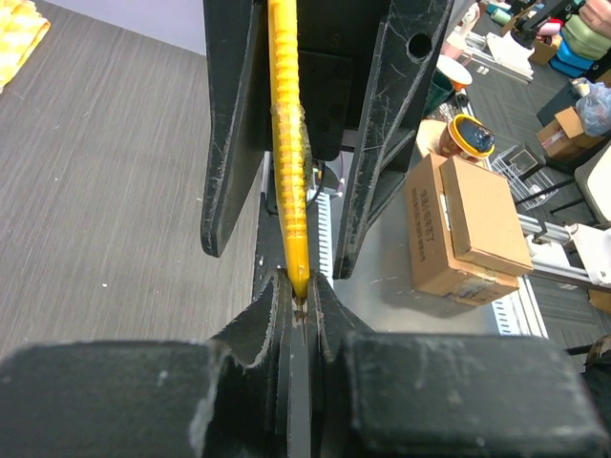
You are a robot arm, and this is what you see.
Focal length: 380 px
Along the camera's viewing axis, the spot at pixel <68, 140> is 0.554m out.
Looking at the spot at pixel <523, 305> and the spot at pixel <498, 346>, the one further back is the spot at pixel <523, 305>.
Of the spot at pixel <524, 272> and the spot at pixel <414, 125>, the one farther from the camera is the spot at pixel <524, 272>.
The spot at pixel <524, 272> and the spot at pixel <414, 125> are 0.563m apart.
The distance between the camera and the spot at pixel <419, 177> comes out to 0.734m.
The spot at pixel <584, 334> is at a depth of 2.083m.
